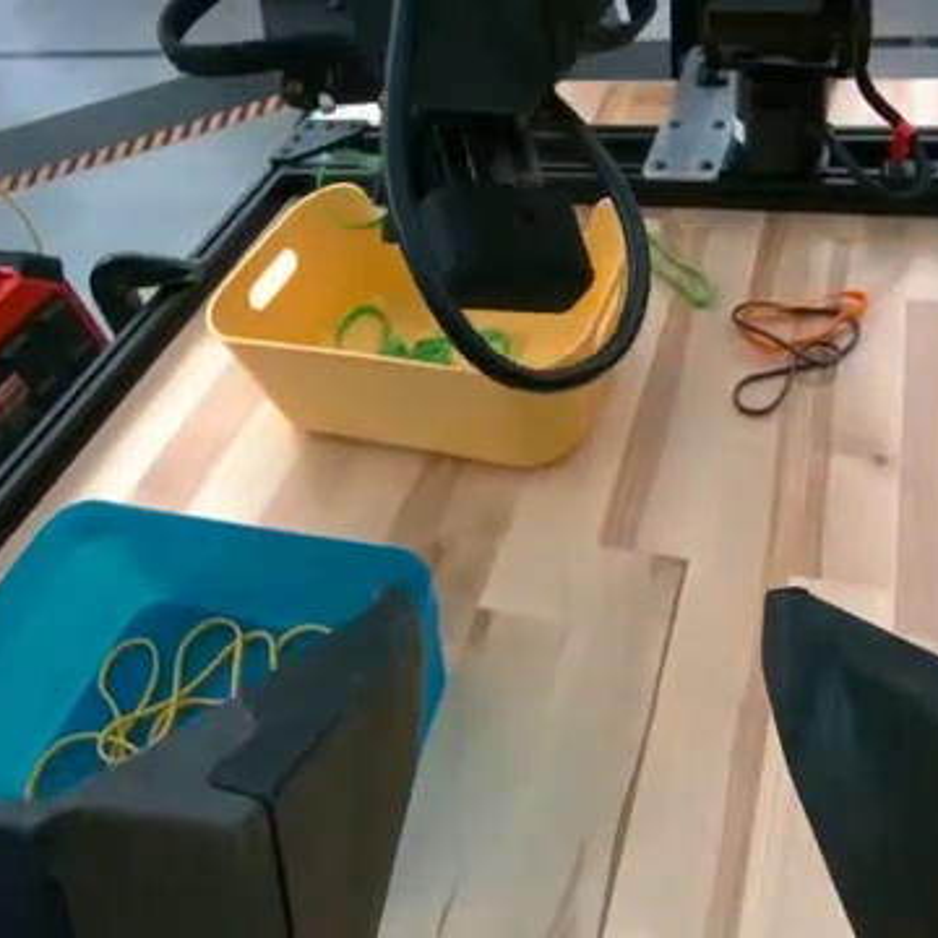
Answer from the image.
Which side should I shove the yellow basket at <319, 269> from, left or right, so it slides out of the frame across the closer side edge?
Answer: Right
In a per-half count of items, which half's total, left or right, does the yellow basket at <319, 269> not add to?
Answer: Right
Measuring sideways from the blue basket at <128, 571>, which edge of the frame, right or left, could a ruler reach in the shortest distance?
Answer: Left
